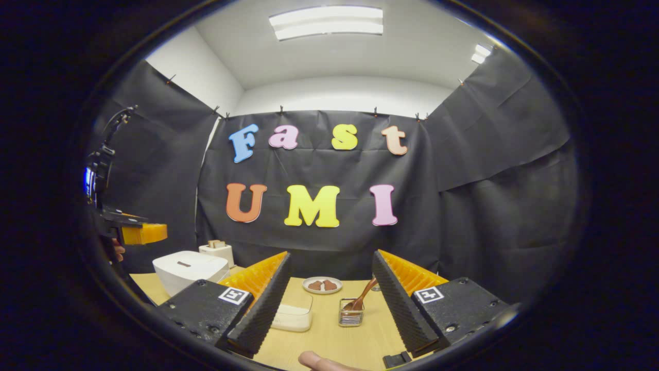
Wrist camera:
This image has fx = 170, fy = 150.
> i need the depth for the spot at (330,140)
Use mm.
1264 mm.
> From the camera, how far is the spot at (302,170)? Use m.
1.165 m.
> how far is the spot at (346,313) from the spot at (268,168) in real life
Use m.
1.116 m.
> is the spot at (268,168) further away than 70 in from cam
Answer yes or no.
No.
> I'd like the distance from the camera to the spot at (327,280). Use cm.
79.7 cm.
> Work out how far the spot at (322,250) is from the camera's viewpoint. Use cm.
97.2 cm.
